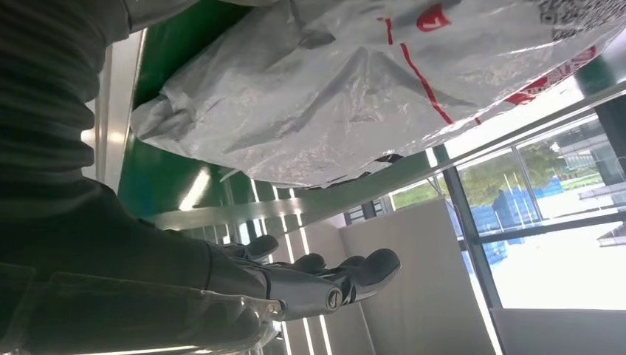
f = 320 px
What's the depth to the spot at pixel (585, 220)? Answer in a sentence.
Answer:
The range from the camera to the spot at pixel (585, 220) is 2.6 m.
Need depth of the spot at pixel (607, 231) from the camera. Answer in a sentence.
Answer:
Measured from the camera, the spot at pixel (607, 231) is 2.5 m away.
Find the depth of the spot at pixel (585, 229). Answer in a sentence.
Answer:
The spot at pixel (585, 229) is at a depth of 2.7 m.
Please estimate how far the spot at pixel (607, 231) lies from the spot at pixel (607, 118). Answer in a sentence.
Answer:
The spot at pixel (607, 231) and the spot at pixel (607, 118) sit about 0.9 m from each other.
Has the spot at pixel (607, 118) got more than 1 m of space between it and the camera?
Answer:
Yes
